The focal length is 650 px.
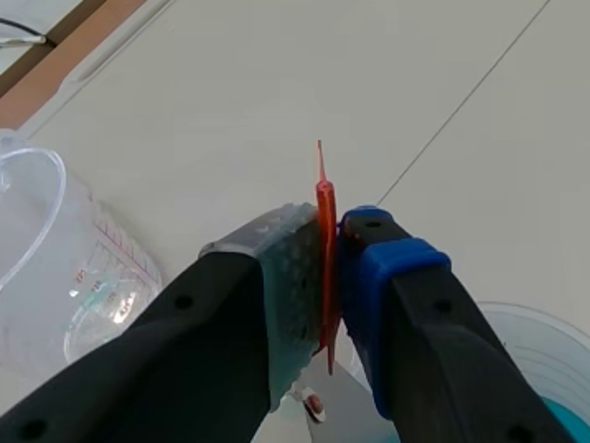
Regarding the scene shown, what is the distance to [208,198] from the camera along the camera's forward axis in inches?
14.85

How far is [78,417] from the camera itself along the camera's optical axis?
2.76 inches

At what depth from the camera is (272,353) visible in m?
0.110

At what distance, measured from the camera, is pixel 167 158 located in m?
0.408

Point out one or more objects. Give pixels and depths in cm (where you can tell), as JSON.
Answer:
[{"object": "blue solution", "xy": [587, 440]}, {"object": "clear beaker", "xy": [587, 381]}, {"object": "orange handle", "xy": [323, 221], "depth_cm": 12.5}]

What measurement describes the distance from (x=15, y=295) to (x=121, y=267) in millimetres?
52

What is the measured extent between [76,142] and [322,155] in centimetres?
18.1

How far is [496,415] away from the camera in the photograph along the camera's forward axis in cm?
6.5

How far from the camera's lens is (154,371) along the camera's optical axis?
78 mm

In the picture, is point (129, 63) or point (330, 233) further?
point (129, 63)

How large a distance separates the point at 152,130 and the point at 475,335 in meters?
0.370

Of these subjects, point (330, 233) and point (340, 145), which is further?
point (340, 145)

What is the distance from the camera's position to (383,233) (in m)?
0.115

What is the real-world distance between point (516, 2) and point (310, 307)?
306mm

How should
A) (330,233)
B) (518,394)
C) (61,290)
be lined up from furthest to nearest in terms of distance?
(61,290) > (330,233) > (518,394)

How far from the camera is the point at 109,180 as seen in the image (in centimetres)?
41.8

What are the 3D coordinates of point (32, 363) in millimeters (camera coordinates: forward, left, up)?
(294, 111, -61)

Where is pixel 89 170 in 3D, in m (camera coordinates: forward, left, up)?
(0.429, 0.127, 0.032)
